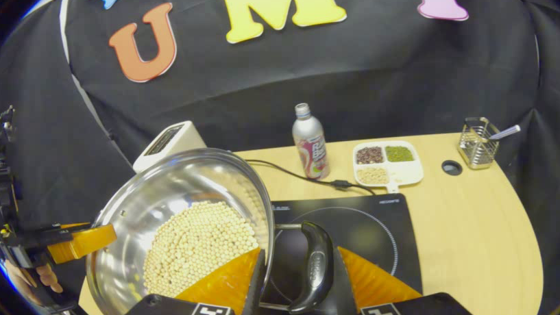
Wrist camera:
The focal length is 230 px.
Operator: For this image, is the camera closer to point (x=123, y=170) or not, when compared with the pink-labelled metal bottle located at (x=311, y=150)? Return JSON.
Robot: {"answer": false}
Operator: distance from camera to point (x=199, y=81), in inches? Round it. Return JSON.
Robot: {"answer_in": 27}
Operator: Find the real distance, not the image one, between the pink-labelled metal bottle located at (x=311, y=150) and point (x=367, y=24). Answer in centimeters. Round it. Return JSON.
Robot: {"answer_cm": 47}
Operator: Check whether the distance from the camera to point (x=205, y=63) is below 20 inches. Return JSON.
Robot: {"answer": false}
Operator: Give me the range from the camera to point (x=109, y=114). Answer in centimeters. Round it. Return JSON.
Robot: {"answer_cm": 76}
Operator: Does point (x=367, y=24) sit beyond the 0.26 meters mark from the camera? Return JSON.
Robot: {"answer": true}
